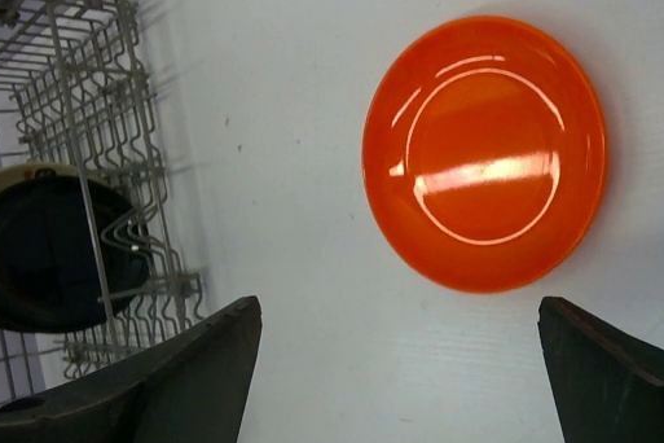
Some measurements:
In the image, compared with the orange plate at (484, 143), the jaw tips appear lower.
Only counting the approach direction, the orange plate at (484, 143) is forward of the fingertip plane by 14.2cm.
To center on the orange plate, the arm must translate right.
